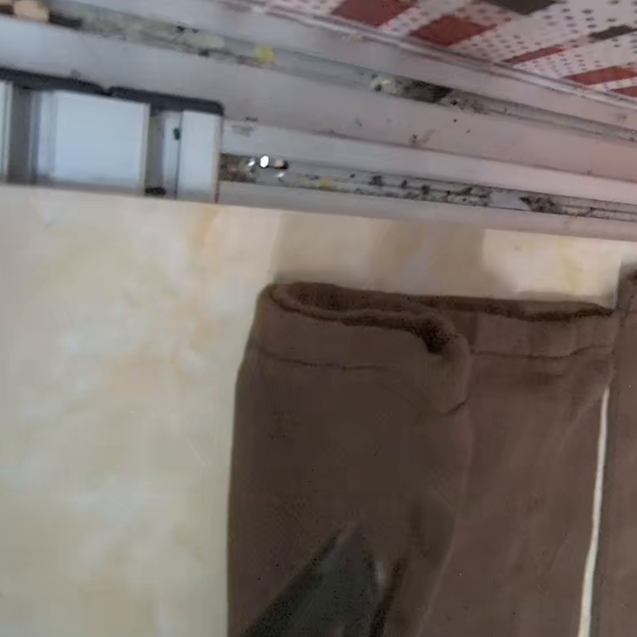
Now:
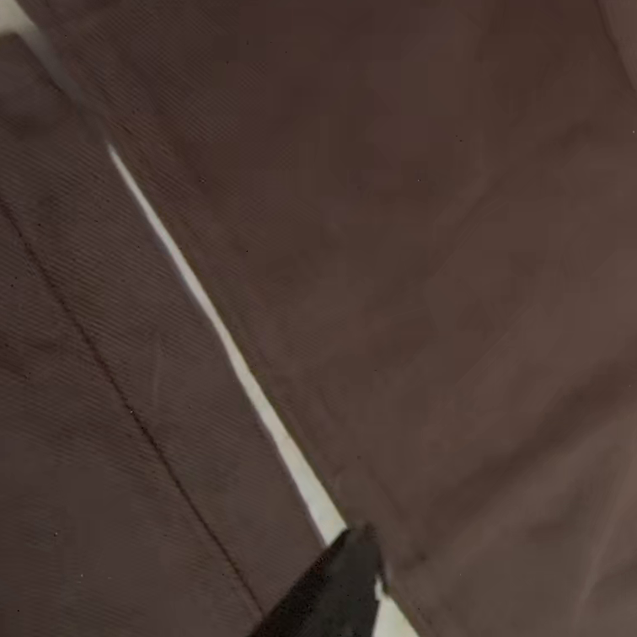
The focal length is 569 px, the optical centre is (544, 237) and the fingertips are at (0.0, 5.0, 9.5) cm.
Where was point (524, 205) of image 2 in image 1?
out of view
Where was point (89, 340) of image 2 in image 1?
[550, 506]
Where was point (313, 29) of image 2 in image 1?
out of view
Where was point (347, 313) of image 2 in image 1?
out of view
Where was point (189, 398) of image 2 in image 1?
[565, 568]
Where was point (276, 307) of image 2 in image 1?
[626, 524]
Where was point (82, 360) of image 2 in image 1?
[544, 517]
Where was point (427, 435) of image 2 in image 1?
out of view
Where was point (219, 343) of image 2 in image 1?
[590, 536]
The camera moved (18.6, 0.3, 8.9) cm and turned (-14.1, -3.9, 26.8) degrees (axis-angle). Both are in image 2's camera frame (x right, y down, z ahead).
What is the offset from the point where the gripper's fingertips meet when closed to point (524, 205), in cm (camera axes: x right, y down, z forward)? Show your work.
In image 1: out of view, so can't triangulate
Depth ≈ 24.6 cm
Right of the camera = (x - centre x) * depth / focal length = (524 - 544) * 24.6 / 569 = -0.9 cm
Down from the camera = (y - centre y) * depth / focal length = (205 - 237) * 24.6 / 569 = -1.4 cm
From the fingertips = (right, down, depth) - fingertips = (-0.9, -1.4, 24.6) - (0.0, 5.0, 9.5) = (-0.9, -6.4, 15.1) cm
Would closing now pinch that exact spot? no
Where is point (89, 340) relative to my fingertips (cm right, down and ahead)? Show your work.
In image 1: (550, 506)
Lens distortion: small
Without the rotation = (550, 506) rotated by (14.1, 3.9, -26.8) degrees = (668, 319)
Disparity in x = 668 - 89 = 579 px
Pixels from centre = 668 - 544 = 124 px
Depth = (focal length * move right - pixels from centre * move ahead) / disparity = (569 * 18.6 - 124 * 8.9) / 579 = (10583.4 - 1103.6) / 579 = 9479.8 / 579 = 16.4 cm
Right of the camera ≈ -13.2 cm
Down from the camera ≈ 2.8 cm
From the fingertips = (right, down, depth) - fingertips = (-13.2, 2.8, 16.4) - (0.0, 5.0, 9.5) = (-13.2, -2.2, 6.9) cm
Would closing now pinch that exact spot? no
